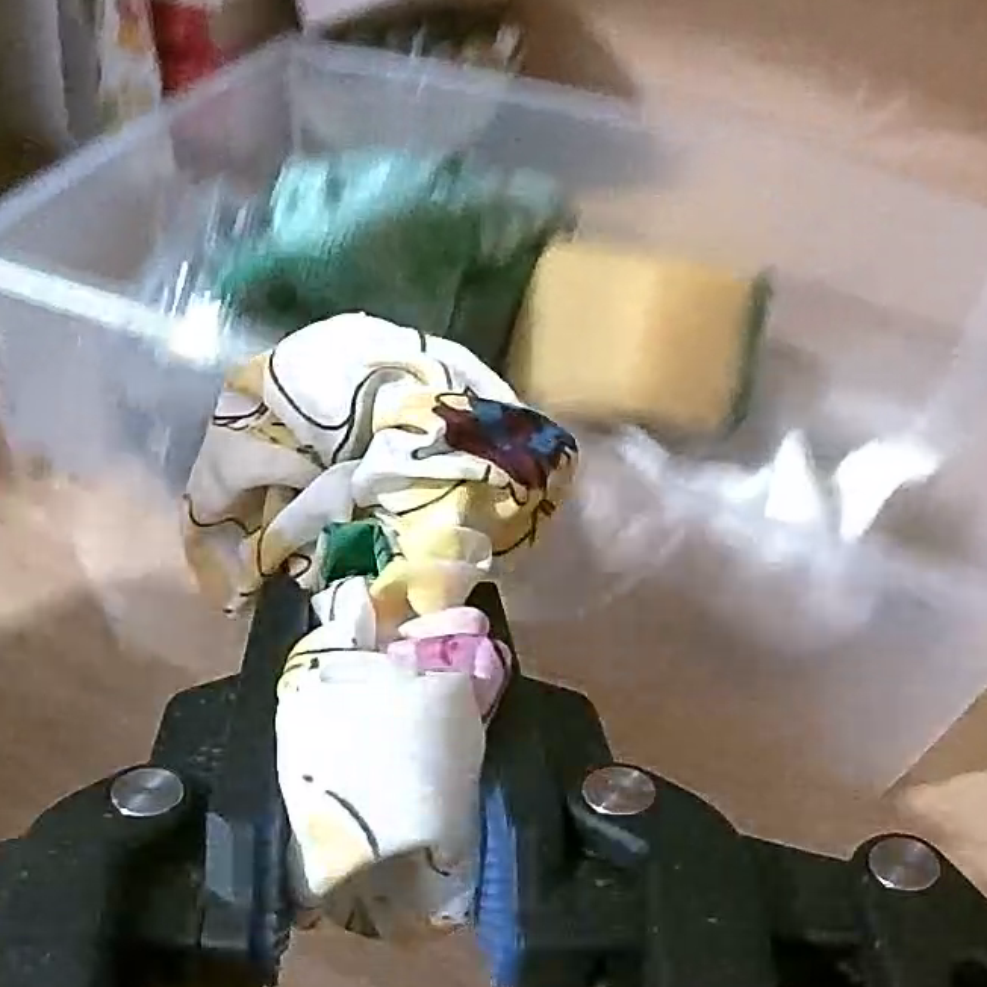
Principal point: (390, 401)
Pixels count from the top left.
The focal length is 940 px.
Query: x, y, z in centimeters of the yellow sponge relative to the camera (x forward, y left, z up)?
Result: (17.5, -5.0, 1.0)
